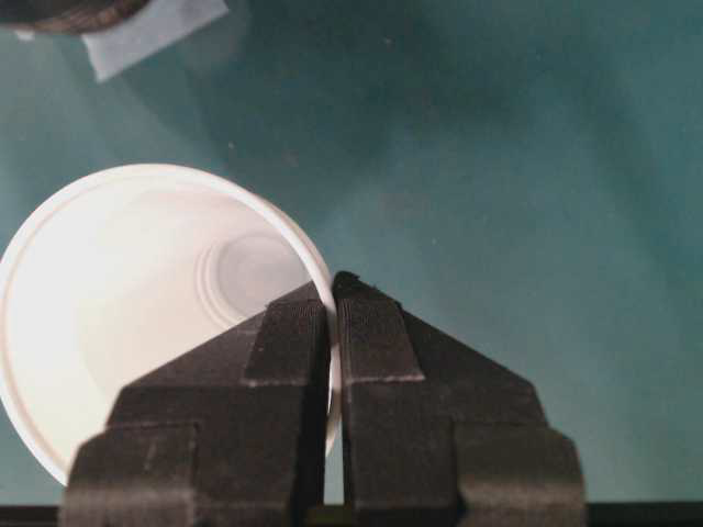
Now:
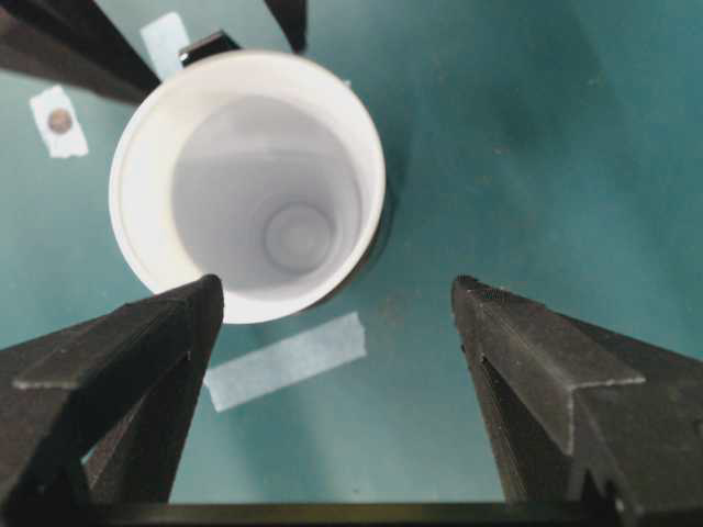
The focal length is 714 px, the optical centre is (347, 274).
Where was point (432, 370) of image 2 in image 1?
hidden
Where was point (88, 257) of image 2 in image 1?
out of view
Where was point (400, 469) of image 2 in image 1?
hidden
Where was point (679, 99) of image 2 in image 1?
out of view
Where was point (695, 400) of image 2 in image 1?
on the gripper
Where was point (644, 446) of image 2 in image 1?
on the gripper
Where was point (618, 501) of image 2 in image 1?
on the gripper
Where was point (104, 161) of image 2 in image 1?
out of view
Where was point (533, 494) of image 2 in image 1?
on the gripper
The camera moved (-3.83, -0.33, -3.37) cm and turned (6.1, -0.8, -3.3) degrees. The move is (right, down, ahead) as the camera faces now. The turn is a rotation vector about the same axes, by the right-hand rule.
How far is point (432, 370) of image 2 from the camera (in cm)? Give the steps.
Same point in image 1: hidden, so can't triangulate
Depth: about 28.1 cm
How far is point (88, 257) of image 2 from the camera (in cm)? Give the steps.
Same point in image 1: out of view, so can't triangulate
Depth: about 29.9 cm
